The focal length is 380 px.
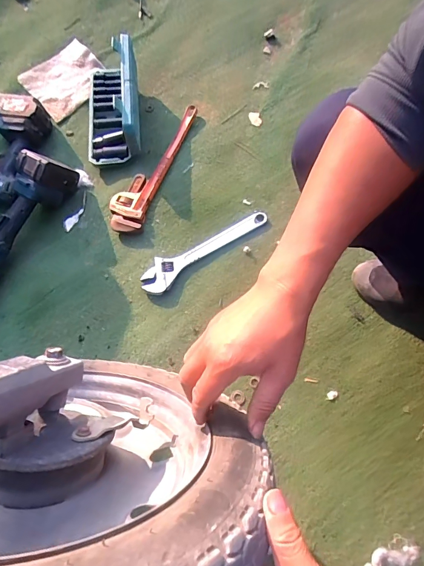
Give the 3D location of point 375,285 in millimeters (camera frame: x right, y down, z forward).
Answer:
(296, 4, 684)

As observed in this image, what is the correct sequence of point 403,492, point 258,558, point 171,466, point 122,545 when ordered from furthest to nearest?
point 403,492 → point 171,466 → point 258,558 → point 122,545

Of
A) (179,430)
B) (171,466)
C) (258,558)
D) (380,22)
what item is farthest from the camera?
(380,22)

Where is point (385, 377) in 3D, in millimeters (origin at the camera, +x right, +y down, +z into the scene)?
(302, 164, 656)

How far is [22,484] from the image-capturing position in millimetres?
319

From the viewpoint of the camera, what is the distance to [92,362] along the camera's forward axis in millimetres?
552

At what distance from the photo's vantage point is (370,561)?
57.2 cm

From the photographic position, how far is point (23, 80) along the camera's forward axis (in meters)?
1.00

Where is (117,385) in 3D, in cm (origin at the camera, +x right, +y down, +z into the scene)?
(-13.0, 14.0, 51.6)

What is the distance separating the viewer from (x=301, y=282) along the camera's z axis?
34.6 cm

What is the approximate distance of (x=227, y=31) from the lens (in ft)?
3.27

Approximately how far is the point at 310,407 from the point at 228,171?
52.4 centimetres

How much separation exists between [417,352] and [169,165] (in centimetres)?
63.4

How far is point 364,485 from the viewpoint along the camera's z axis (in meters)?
0.60

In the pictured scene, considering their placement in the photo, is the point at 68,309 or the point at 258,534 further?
the point at 68,309

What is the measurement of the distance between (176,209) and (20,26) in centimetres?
80.6

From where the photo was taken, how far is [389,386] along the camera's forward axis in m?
0.65

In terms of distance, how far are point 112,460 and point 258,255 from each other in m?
0.48

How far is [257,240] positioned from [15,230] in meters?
0.52

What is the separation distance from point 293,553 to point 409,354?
1.635 ft

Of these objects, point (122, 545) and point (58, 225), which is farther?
point (58, 225)

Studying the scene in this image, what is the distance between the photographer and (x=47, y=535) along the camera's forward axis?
301mm

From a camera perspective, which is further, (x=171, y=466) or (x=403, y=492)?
(x=403, y=492)
